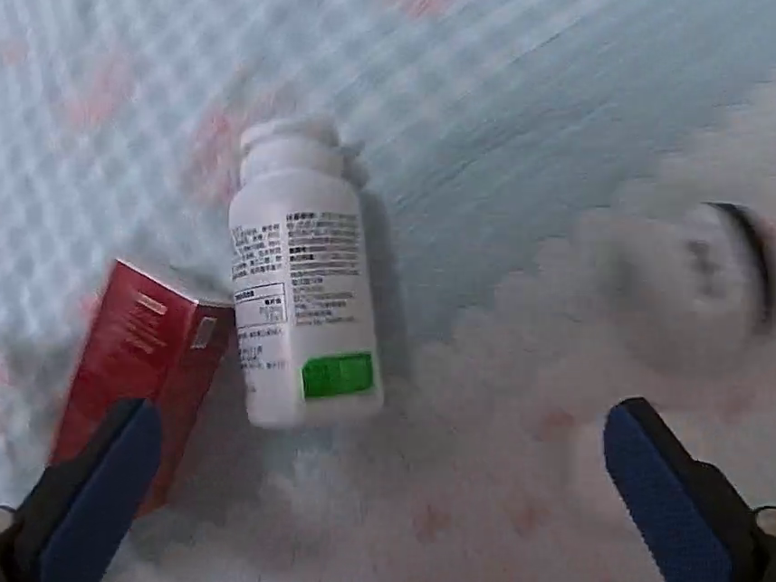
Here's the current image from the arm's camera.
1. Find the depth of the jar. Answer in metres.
0.156 meters
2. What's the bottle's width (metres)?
0.049 meters
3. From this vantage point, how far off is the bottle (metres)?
0.183 meters
